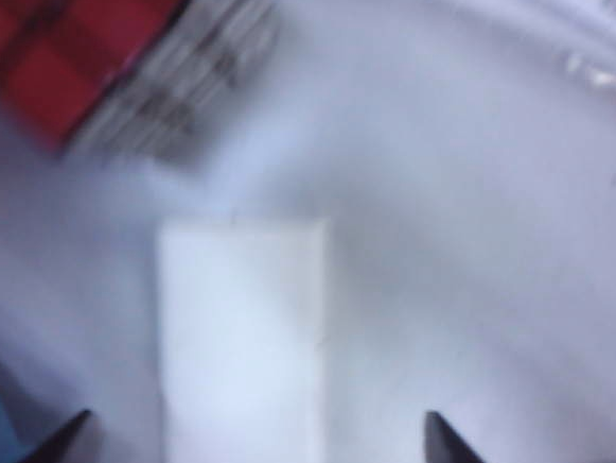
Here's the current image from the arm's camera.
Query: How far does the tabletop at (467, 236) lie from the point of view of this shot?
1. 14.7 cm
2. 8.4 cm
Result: 1
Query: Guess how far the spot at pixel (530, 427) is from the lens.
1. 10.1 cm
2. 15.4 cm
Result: 2
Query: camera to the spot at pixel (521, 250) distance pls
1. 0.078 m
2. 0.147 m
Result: 2
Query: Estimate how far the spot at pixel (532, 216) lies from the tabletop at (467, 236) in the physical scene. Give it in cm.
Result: 2.0 cm.
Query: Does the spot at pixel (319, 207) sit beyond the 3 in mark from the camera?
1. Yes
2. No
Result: 1
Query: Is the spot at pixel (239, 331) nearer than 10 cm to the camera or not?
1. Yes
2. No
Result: 2
